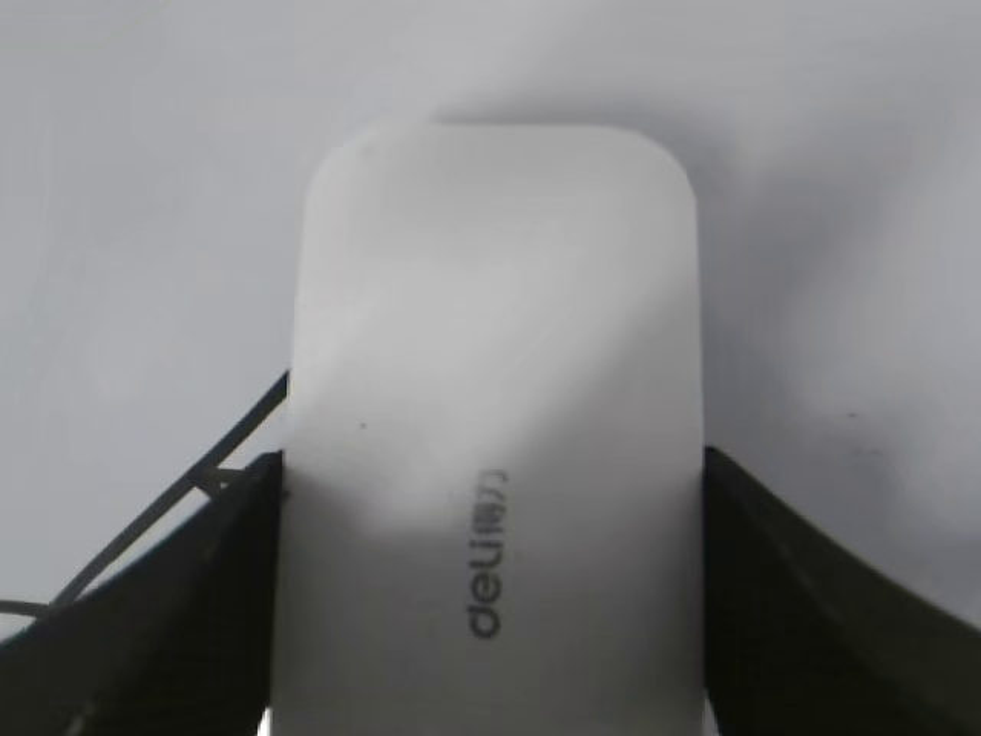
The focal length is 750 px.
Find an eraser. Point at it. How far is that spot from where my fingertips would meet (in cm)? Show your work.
Where the fingertips would meet: at (486, 497), depth ≈ 12.1 cm
Eraser: at (491, 445), depth ≈ 10.8 cm
Ahead = object depth - fingertip depth = 10.8 - 12.1 = -1.3 cm
Right of the fingertips ≈ 0.1 cm
Down from the fingertips ≈ -1.0 cm
Distance = √(ahead² + right² + down²) = √((-1.3)² + 0.1² + (-1.0)²) = 1.6 cm
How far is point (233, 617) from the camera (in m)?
0.088
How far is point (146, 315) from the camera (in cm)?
17.4
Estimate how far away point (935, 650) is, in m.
0.068
